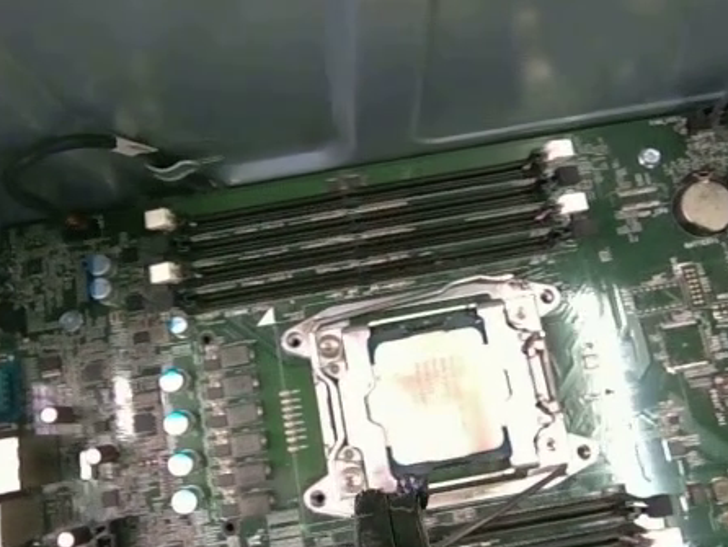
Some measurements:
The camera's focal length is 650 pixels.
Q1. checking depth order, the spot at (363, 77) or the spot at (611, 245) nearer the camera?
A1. spot at (363, 77)

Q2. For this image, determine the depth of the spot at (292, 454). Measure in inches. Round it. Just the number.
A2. 9

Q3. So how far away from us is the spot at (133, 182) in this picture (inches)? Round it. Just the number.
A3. 9

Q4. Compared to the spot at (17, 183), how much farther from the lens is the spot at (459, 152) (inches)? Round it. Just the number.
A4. 2

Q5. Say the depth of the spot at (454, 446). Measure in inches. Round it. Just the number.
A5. 9

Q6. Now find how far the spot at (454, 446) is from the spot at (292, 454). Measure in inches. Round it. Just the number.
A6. 2

